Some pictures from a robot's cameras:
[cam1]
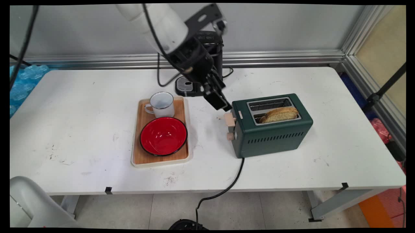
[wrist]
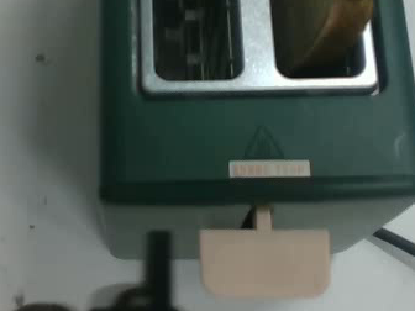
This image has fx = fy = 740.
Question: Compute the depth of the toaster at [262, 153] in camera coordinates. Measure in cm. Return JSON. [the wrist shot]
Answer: {"estimate_cm": 28.0}

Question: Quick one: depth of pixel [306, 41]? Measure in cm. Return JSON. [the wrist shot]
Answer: {"estimate_cm": 30.1}

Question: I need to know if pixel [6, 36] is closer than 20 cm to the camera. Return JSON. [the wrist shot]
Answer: {"estimate": false}

